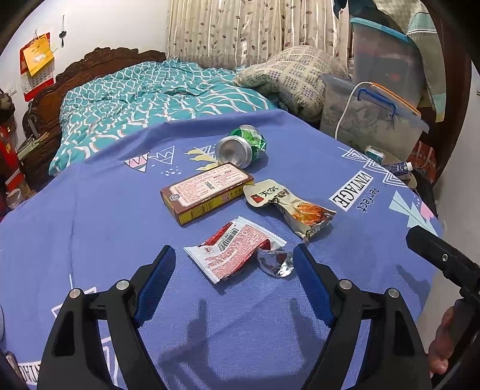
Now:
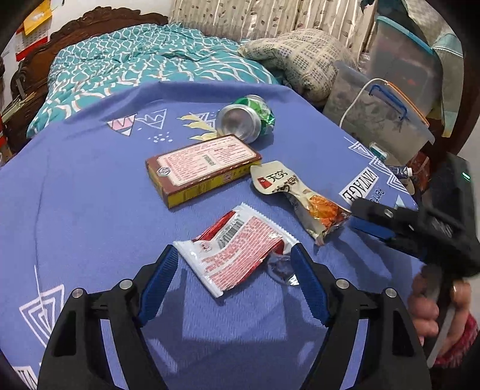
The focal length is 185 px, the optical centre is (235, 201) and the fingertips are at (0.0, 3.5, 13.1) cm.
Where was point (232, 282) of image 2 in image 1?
[227, 272]
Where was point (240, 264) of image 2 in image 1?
[235, 260]
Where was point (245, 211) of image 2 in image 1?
[240, 222]
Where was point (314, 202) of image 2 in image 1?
[301, 208]
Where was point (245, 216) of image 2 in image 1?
[240, 225]
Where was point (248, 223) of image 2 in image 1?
[242, 230]
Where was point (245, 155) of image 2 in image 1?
[239, 178]
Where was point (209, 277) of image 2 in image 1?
[210, 270]
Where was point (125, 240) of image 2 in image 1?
[146, 251]
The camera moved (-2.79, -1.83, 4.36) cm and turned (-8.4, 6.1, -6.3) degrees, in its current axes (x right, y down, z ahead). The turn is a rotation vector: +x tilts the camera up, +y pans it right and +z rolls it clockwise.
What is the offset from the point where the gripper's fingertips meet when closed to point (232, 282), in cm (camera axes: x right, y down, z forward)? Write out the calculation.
Same point in image 1: (227, 272)
Lens distortion: small
Corrected for the turn = (227, 272) rotated by (8.4, -6.1, 6.3) degrees = (202, 241)
Disparity in y = 241 − 282 = -41 px
Pixels from centre = 241 − 201 = 40 px
Depth = (focal length × move down − pixels from centre × move ahead) ÷ disparity = (185 × (-1.83) − 40 × 4.36) ÷ (-41) = (-338.55 − 174.4) ÷ (-41) = -512.95 ÷ (-41) = 12.5 cm
Right of the camera ≈ -0.2 cm
Down from the camera ≈ 5.8 cm
From the fingertips = (right, down, depth) − fingertips = (-0.2, 5.8, 12.5) − (0.0, 3.5, 13.1) = (-0.2, 2.3, -0.6) cm
Would the fingertips close on that exact spot? no
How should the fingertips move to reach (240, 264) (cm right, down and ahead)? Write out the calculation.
Same point in image 1: (235, 260)
Lens distortion: small
Corrected for the turn = (235, 260) rotated by (8.4, -6.1, 6.3) degrees = (211, 230)
Disparity in y = 230 − 264 = -34 px
Pixels from centre = 230 − 201 = 29 px
Depth = (focal length × move down − pixels from centre × move ahead) ÷ disparity = (185 × (-1.83) − 29 × 4.36) ÷ (-34) = (-338.55 − 126.44) ÷ (-34) = -464.99 ÷ (-34) = 13.7 cm
Right of the camera ≈ 0.4 cm
Down from the camera ≈ 4.9 cm
From the fingertips = (right, down, depth) − fingertips = (0.4, 4.9, 13.7) − (0.0, 3.5, 13.1) = (0.4, 1.4, 0.6) cm
Would the fingertips close on that exact spot? maybe
